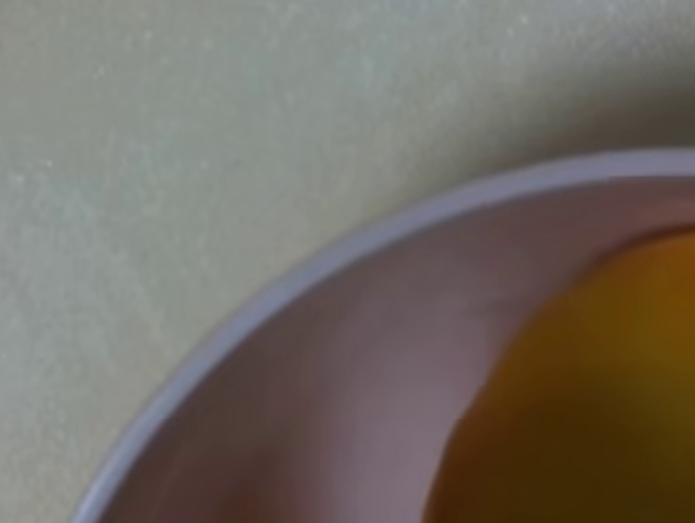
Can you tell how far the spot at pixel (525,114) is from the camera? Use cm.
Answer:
19.6 centimetres
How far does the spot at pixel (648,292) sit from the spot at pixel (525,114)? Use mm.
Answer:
55 millimetres
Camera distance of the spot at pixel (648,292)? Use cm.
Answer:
15.0 centimetres
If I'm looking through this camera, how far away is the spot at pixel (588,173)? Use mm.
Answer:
130 millimetres
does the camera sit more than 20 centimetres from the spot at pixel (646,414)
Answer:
No
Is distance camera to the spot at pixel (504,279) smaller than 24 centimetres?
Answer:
Yes
